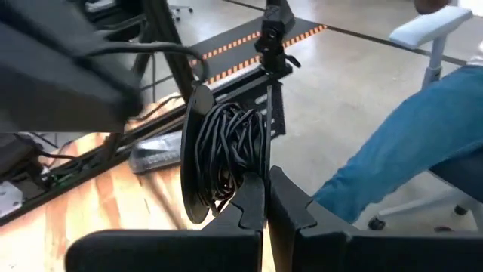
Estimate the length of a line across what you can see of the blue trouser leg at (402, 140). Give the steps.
Real size ≈ 17.3 cm
Opposite edges: (388, 116), (421, 172)
Apparent size = √((421 - 388)² + (172 - 116)²) = 65 px
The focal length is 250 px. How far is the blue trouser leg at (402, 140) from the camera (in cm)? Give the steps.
Depth = focal length × real size / apparent size = 250 × 17.3 / 65 = 66.5 cm
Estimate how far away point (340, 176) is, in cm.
69.7
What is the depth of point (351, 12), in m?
2.650
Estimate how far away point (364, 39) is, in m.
2.216
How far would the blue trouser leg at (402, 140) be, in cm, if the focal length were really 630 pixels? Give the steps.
Depth = focal length × real size / apparent size = 630 × 17.3 / 65 = 167.7 cm
